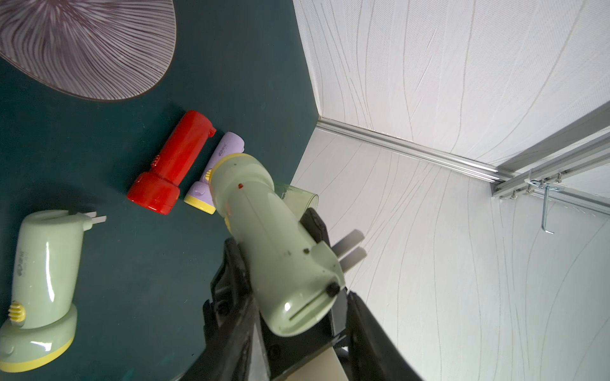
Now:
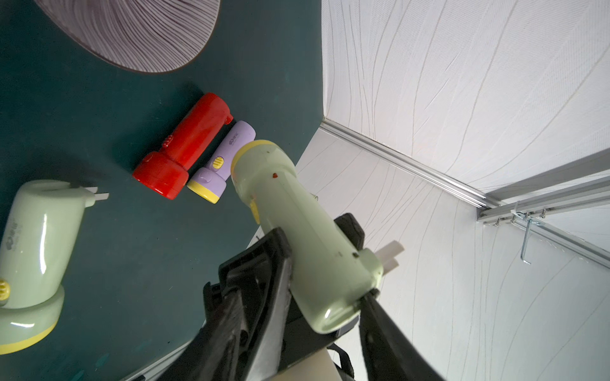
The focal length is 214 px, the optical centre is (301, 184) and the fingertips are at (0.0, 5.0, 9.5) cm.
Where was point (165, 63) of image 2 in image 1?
[133, 90]
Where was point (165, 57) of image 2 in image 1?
[133, 83]
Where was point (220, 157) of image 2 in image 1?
[211, 169]
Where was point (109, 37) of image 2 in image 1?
[80, 76]
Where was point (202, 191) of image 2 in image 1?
[198, 204]
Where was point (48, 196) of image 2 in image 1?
[48, 223]
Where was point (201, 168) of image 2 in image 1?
[195, 182]
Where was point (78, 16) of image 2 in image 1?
[48, 62]
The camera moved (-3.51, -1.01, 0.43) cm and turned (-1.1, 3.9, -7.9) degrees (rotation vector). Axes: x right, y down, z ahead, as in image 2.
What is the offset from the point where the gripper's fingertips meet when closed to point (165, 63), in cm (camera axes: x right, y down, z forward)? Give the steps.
Match in image 1: (133, 90)
Lens distortion: small
With the camera's turn undone = (133, 90) rotated by (1.1, -3.9, 7.9) degrees = (122, 55)
Parallax in x = 122 - 165 = -43 px
Pixels from centre = 122 - 301 = -179 px
Depth = (focal length * move right - pixels from centre * move ahead) / parallax = (214 * (-3.51) - (-179) * 0.43) / (-43) = (-751.14 - (-76.97)) / (-43) = -674.17 / (-43) = 15.7 cm
Right of the camera ~ -10.0 cm
Down from the camera ~ -8.3 cm
From the fingertips = (right, down, depth) - fingertips = (-10.0, -8.3, 15.7) - (0.0, 5.0, 9.5) = (-10.0, -13.3, 6.2) cm
Would the fingertips close on that exact spot? no
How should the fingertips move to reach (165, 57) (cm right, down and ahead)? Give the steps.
Match in image 1: (133, 83)
Lens distortion: small
With the camera's turn undone = (133, 83) rotated by (1.1, -3.9, 7.9) degrees = (123, 47)
Parallax in x = 123 - 165 = -42 px
Pixels from centre = 123 - 301 = -178 px
Depth = (focal length * move right - pixels from centre * move ahead) / parallax = (214 * (-3.51) - (-178) * 0.43) / (-42) = (-751.14 - (-76.54)) / (-42) = -674.6 / (-42) = 16.1 cm
Right of the camera ~ -10.3 cm
Down from the camera ~ -9.0 cm
From the fingertips = (right, down, depth) - fingertips = (-10.3, -9.0, 16.1) - (0.0, 5.0, 9.5) = (-10.3, -14.0, 6.6) cm
Would the fingertips close on that exact spot? no
